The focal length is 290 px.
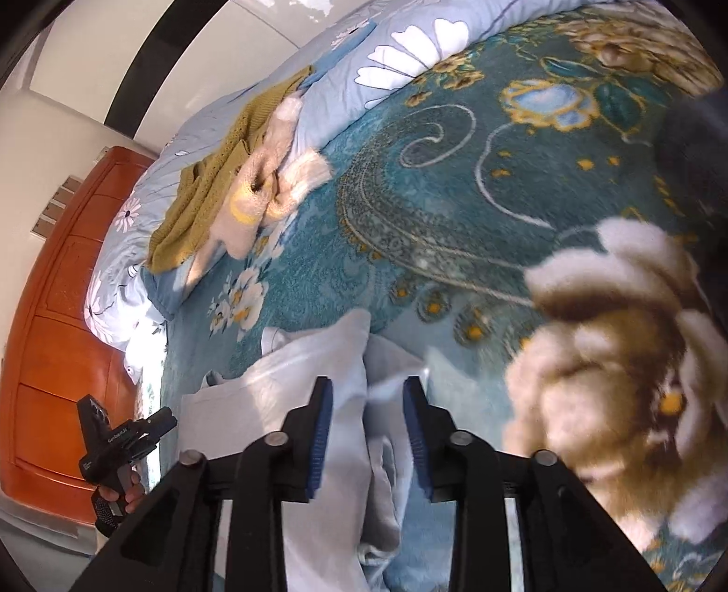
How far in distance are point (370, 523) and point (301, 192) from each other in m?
0.30

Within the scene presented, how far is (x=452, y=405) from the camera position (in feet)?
0.42

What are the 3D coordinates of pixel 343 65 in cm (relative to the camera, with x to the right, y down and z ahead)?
(-2.7, -30.4, 28.6)

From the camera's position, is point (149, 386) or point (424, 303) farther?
point (149, 386)

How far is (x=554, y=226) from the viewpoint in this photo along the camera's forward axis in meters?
0.12

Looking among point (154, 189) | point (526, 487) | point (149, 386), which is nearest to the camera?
point (526, 487)

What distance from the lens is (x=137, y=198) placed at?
29.65 inches

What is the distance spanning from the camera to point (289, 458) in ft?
0.23

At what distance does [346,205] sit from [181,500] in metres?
0.24

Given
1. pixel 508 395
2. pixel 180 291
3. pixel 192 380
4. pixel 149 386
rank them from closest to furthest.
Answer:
pixel 508 395, pixel 192 380, pixel 180 291, pixel 149 386

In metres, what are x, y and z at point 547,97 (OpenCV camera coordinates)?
(0.136, -0.151, 0.143)

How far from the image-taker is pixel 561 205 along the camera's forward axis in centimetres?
12.2

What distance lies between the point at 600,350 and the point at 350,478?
131mm

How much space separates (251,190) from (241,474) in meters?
0.28

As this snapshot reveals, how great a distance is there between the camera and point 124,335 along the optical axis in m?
0.64

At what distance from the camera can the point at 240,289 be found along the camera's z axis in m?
0.35

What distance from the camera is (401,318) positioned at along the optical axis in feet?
0.55

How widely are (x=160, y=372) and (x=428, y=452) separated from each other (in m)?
0.72

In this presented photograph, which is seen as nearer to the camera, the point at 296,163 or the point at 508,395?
the point at 508,395

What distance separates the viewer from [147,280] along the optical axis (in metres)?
0.48

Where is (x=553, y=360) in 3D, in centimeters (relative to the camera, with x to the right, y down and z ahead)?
(8.3, 2.7, 10.3)

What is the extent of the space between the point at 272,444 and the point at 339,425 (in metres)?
0.07

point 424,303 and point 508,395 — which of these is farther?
point 424,303
